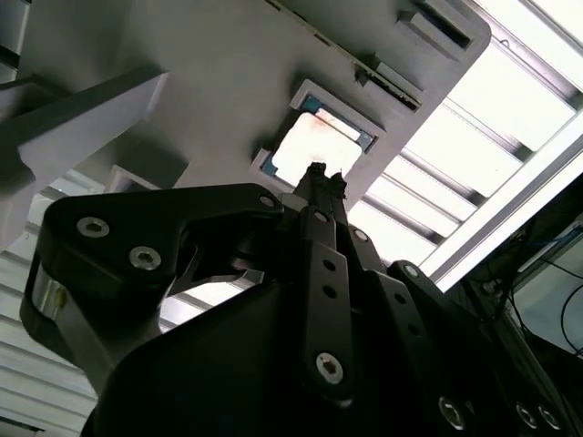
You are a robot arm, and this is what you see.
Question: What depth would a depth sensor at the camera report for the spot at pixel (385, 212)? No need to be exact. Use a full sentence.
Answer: The spot at pixel (385, 212) appears at a camera distance of 258 mm.

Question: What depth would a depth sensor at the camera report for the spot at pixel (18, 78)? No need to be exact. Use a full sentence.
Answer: The spot at pixel (18, 78) appears at a camera distance of 211 mm.

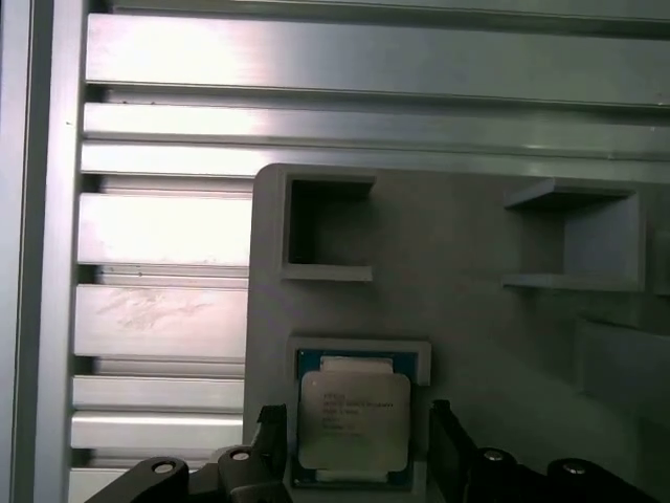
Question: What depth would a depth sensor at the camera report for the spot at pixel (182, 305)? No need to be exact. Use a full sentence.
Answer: The spot at pixel (182, 305) appears at a camera distance of 181 mm.

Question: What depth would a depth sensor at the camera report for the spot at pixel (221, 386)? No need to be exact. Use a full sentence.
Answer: The spot at pixel (221, 386) appears at a camera distance of 181 mm.

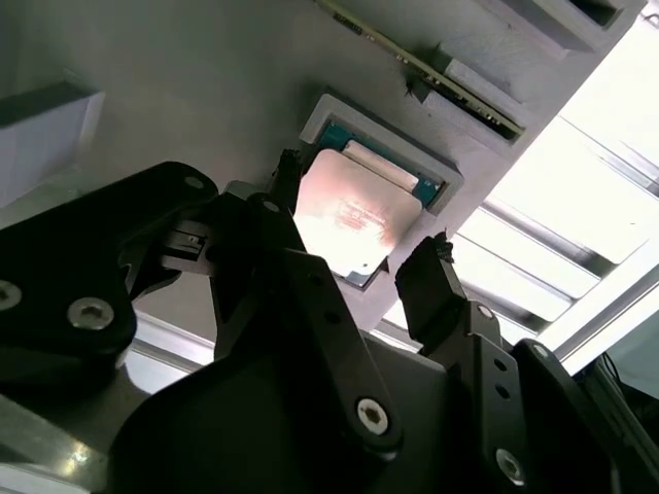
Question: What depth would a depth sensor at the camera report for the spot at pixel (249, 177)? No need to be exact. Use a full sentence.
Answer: The spot at pixel (249, 177) appears at a camera distance of 159 mm.

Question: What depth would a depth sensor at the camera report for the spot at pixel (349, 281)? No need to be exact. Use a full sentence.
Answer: The spot at pixel (349, 281) appears at a camera distance of 169 mm.

